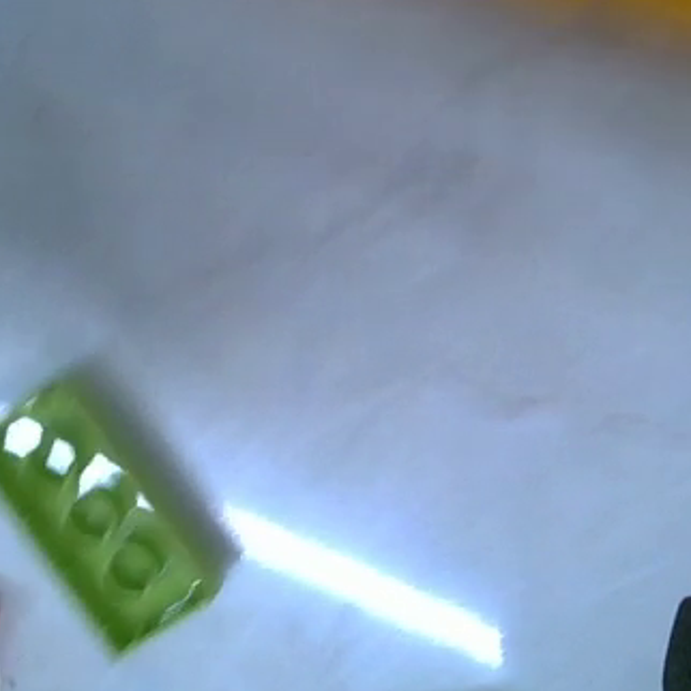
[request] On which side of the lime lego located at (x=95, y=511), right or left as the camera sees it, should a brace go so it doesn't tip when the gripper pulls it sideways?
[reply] right
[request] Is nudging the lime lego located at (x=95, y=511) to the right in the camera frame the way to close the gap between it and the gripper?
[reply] yes
